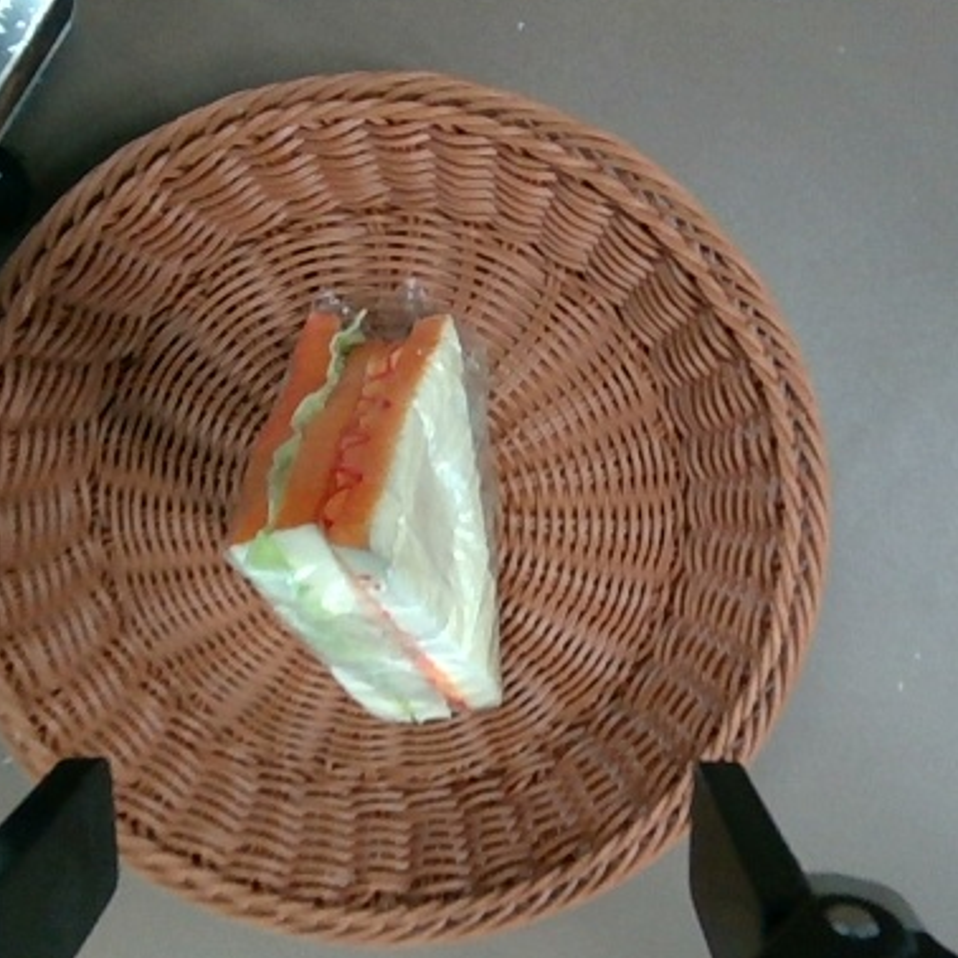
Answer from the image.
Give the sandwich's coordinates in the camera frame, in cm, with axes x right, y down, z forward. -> -2.5, 1.5, 23.9
